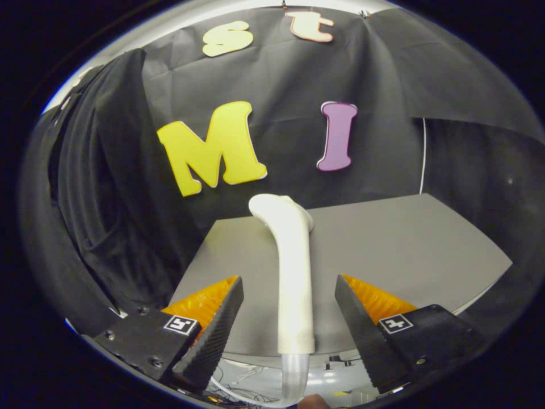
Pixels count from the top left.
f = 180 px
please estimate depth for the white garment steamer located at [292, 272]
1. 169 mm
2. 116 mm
1. 169 mm
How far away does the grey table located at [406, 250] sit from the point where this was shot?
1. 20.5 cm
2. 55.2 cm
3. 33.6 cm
1. 20.5 cm
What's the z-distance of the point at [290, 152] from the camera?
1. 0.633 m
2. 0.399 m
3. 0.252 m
1. 0.633 m
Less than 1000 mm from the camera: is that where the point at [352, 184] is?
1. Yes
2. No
1. Yes
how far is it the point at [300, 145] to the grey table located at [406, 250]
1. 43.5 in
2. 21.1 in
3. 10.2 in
2. 21.1 in
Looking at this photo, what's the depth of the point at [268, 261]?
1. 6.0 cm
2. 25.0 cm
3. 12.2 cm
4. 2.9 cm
2. 25.0 cm
